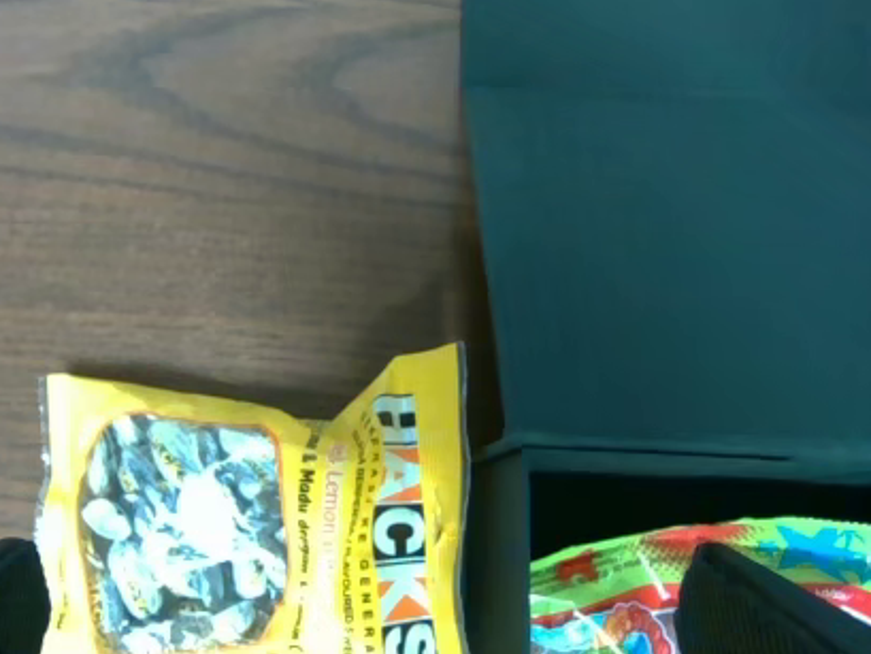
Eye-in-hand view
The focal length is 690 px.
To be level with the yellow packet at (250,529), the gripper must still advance 10 centimeters.
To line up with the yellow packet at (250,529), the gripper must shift left.
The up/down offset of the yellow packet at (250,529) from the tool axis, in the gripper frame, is 8 centimeters down.
